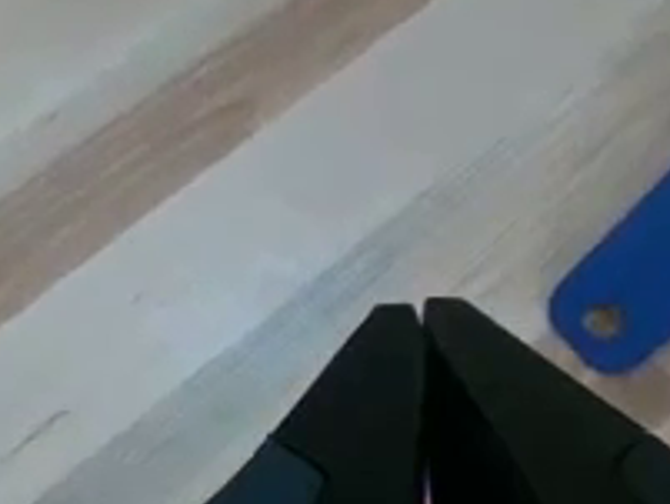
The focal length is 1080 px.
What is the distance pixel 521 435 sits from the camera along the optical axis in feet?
0.250

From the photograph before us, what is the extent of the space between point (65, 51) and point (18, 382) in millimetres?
97

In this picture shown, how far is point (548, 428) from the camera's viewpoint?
0.077m

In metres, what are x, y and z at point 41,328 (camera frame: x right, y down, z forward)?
(-0.081, 0.021, 0.299)

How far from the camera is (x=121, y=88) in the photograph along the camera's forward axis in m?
0.315

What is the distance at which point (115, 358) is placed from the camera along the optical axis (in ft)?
0.974

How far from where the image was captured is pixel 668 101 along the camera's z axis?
1.025 feet

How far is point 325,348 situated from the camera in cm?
29.7

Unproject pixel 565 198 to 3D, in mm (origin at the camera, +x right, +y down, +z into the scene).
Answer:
(65, -15, 306)

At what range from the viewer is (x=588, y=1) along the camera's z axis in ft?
1.050

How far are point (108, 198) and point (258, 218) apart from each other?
1.71 inches

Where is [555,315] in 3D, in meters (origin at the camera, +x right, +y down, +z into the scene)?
(0.060, 0.017, 0.296)

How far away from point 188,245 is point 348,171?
1.96 inches

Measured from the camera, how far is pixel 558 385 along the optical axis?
8.6cm

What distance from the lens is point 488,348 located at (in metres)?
0.094
